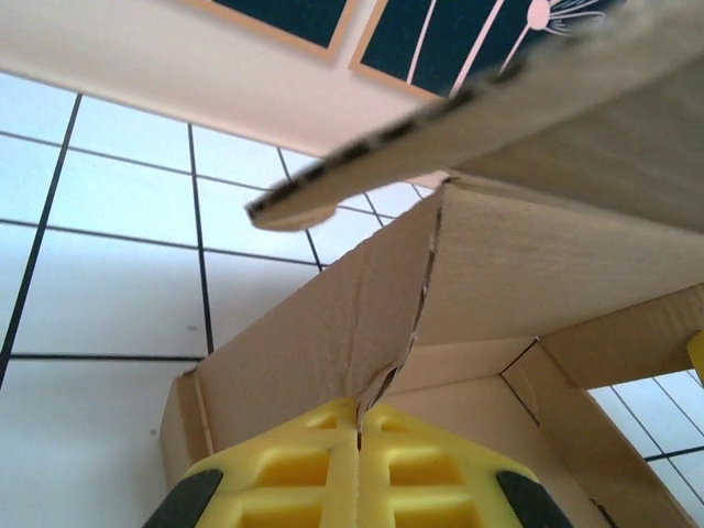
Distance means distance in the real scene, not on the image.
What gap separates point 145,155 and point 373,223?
0.231 metres

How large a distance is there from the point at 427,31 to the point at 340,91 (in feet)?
0.401

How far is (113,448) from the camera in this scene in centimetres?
20.1

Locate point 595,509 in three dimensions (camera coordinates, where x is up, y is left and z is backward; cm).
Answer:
(-17.0, -17.2, -30.1)

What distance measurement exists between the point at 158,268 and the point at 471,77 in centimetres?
46.8

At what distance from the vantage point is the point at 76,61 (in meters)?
0.419

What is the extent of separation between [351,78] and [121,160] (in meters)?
0.282

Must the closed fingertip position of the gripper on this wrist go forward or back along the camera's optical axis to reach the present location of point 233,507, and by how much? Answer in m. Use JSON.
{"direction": "back", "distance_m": 0.037}

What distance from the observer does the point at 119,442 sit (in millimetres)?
204

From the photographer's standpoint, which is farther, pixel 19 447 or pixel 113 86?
pixel 113 86

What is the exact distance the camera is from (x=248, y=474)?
64 mm

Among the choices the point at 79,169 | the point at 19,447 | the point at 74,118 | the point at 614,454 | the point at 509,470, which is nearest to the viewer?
the point at 509,470

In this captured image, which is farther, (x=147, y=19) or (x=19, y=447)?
(x=147, y=19)

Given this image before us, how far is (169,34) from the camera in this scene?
0.429 m

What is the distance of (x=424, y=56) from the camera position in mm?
526

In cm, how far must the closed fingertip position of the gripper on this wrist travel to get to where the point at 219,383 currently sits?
9.5

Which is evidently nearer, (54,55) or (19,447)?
(19,447)

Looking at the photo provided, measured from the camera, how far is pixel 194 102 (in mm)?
478

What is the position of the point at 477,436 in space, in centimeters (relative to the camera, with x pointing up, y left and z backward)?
(-11.4, -8.6, -29.0)

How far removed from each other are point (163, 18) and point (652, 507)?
0.568 metres

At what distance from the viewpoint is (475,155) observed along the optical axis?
0.072 metres

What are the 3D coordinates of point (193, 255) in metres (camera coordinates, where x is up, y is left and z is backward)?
(0.008, 0.114, -0.317)

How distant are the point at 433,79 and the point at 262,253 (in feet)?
1.147

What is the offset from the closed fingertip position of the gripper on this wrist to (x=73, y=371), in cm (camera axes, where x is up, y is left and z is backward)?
(-1.9, 14.2, -12.5)

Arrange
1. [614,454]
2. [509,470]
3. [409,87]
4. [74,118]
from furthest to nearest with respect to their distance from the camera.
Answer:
1. [409,87]
2. [74,118]
3. [614,454]
4. [509,470]

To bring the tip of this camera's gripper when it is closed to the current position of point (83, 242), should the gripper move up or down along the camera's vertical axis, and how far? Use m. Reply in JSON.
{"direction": "up", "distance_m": 0.050}

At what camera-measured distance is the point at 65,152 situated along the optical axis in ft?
1.107
